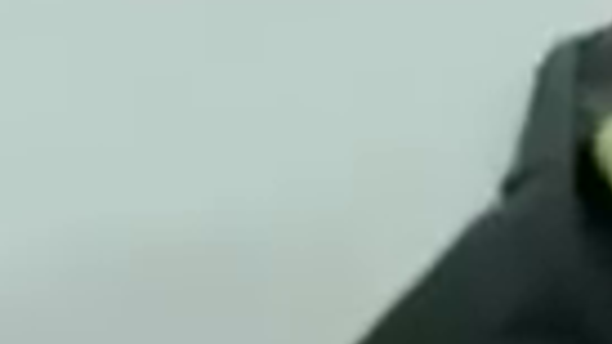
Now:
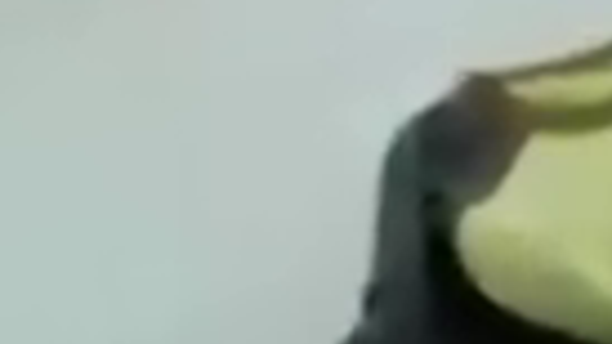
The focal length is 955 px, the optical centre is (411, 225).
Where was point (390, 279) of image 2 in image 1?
[532, 169]
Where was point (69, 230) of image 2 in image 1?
[210, 86]
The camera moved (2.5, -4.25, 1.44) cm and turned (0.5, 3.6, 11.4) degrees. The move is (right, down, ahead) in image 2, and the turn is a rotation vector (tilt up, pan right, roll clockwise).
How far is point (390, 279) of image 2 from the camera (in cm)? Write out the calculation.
Same point in image 1: (532, 169)
Lens distortion: small
Without the rotation = (532, 169) rotated by (-0.5, -3.6, -11.4) degrees = (459, 161)
Parallax in y = 161 - 279 = -118 px
Pixels from centre = 161 - 225 = -64 px
Depth = (focal length * move down - pixels from centre * move ahead) / parallax = (955 * (-4.25) - (-64) * 1.44) / (-118) = (-4058.75 - (-92.16)) / (-118) = -3966.59 / (-118) = 33.6 cm
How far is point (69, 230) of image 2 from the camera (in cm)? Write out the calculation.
Same point in image 1: (210, 86)
Lens distortion: too large to triangulate
Depth ≈ 43.5 cm
